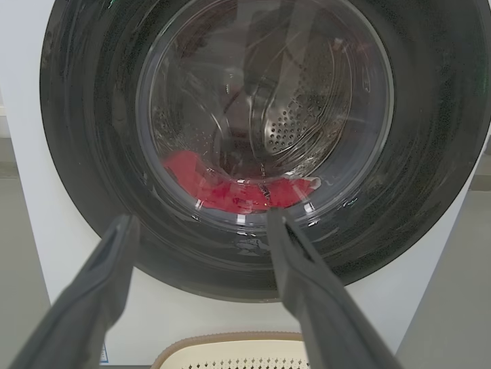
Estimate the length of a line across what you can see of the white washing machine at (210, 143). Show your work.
Physical size ~ 51.0 cm
Endpoints: (13, 143), (483, 143)
Size in the image = 483 - 13 = 470 px
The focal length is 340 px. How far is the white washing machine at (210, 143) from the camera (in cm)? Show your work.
Distance from the camera = focal length * physical size / size in the image = 340 * 51.0 / 470 = 36.9 cm
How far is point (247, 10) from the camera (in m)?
0.350
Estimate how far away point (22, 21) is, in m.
0.323
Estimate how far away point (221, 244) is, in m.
0.419
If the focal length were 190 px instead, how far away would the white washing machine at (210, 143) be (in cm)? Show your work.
Distance from the camera = focal length * physical size / size in the image = 190 * 51.0 / 470 = 20.6 cm
